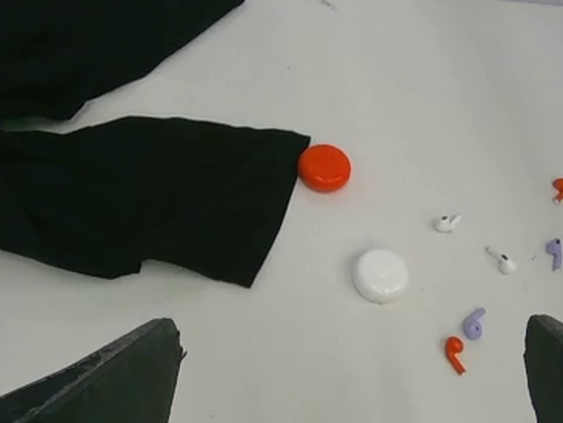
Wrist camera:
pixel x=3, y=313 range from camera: 18.2in.
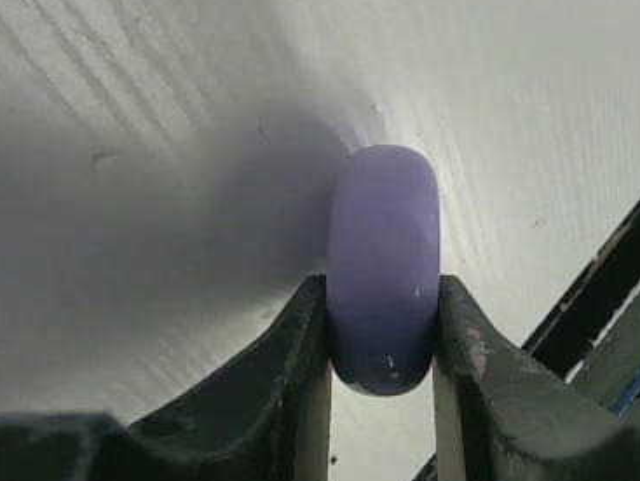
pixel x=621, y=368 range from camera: 11.7in.
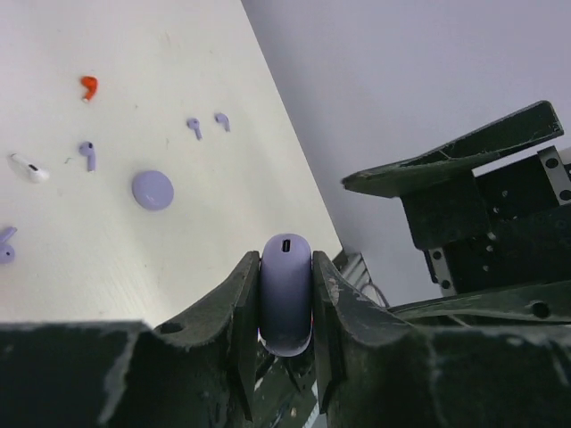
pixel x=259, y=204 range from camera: 23.5in.
